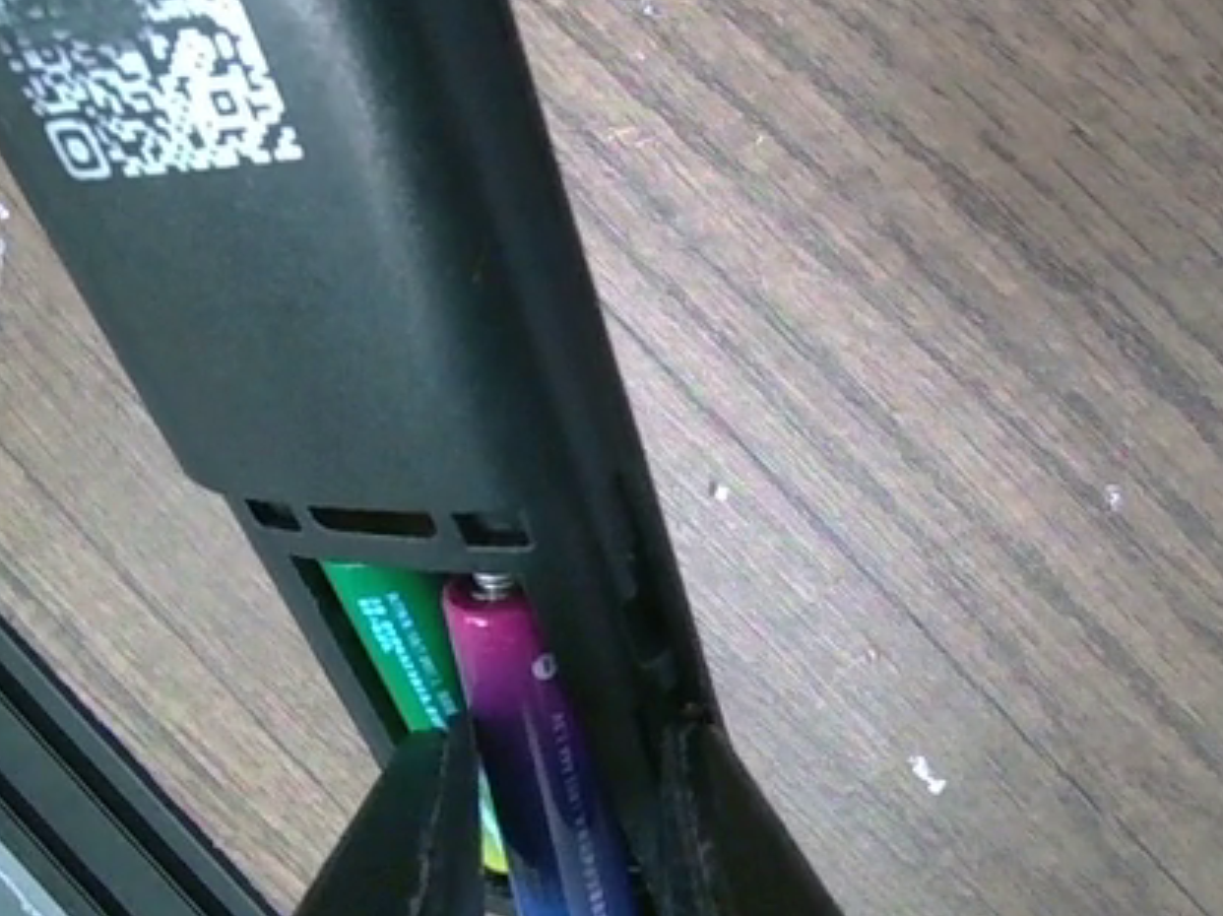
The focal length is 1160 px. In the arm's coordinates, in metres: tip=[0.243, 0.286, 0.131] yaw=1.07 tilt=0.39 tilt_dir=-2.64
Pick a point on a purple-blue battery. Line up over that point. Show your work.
Purple-blue battery: at (565, 852)
Where the gripper would land: (621, 794)
Gap right in the image ≈ -0.003 m
Gap up in the image ≈ -0.003 m
Image right, in the arm's axes = (cos(yaw), sin(yaw)) = (cos(1.07), sin(1.07)) = (0.480, 0.877)
Image up, in the arm's axes = (-sin(yaw), cos(yaw)) = (-0.877, 0.480)
Move = gap right × image right + gap up × image up = -0.003 × (0.480, 0.877) + (-0.003) × (-0.877, 0.480) = (0.001, -0.004) m
Target = tip + move = (0.243, 0.286) + (0.001, -0.004) = (0.244, 0.282) m
Length of the move = √(0.001² + (-0.004)²) = 0.004 m
Lined up already (within 0.02 m)? 0.004 < 0.02, so yes
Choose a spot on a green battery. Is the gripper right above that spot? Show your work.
Green battery: at (394, 613)
Where the gripper would land: (621, 794)
Gap right in the image ≈ -0.017 m
Gap up in the image ≈ 0.017 m
Image right, in the arm's axes = (cos(yaw), sin(yaw)) = (cos(1.07), sin(1.07)) = (0.480, 0.877)
Image up, in the arm's axes = (-sin(yaw), cos(yaw)) = (-0.877, 0.480)
Move = gap right × image right + gap up × image up = -0.017 × (0.480, 0.877) + 0.017 × (-0.877, 0.480) = (-0.023, -0.007) m
Target = tip + move = (0.243, 0.286) + (-0.023, -0.007) = (0.220, 0.279) m
Length of the move = √((-0.023)² + (-0.007)²) = 0.024 m
Lined up (within 0.02 m)? 0.024 ≥ 0.02, so no
